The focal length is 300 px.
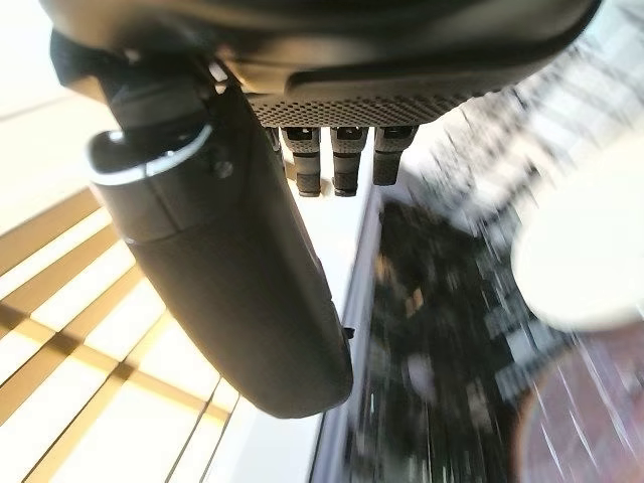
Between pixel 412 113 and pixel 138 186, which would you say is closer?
pixel 138 186

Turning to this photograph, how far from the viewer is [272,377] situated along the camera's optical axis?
0.240ft

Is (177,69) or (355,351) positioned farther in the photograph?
(355,351)

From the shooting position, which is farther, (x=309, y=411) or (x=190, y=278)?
(x=309, y=411)

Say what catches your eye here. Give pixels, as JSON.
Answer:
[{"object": "plate", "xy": [584, 263]}]

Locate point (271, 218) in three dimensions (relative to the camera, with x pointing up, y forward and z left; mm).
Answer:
(6, 56, 9)

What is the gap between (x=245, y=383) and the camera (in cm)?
7.3

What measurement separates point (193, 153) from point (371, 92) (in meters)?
0.04

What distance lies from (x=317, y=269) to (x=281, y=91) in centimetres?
3.8

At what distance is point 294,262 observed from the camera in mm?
62

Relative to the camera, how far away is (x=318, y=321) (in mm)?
71

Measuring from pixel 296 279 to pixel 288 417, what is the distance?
0.05 metres

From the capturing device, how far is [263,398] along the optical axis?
0.252ft

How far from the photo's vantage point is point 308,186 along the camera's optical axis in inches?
6.34

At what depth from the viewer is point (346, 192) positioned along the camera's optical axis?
0.18 m

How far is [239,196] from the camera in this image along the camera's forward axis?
0.168ft

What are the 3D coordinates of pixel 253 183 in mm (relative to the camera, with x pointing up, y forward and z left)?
(12, 52, 12)

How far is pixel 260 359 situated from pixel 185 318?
0.061 feet
